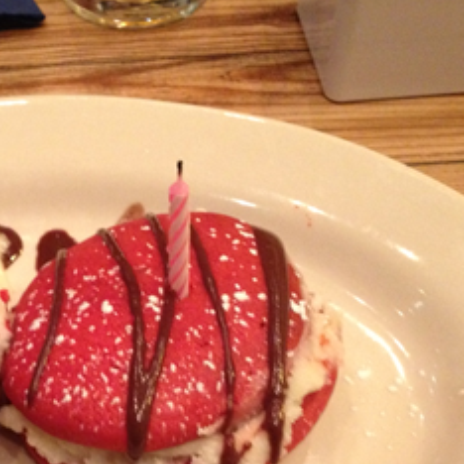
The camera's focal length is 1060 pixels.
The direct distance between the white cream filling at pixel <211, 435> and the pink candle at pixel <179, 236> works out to 5.4 cm.
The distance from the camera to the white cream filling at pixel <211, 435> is 28.4 cm.
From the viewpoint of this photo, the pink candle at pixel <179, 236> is 27.9 cm away.
